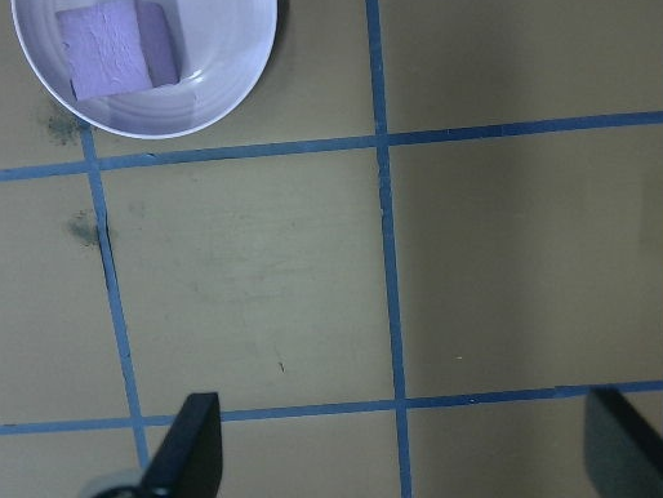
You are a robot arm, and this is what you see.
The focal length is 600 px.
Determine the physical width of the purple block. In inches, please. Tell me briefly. For the purple block, the width is 2.9 in.
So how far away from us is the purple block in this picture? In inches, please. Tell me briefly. The purple block lies at roughly 16.1 in from the camera.
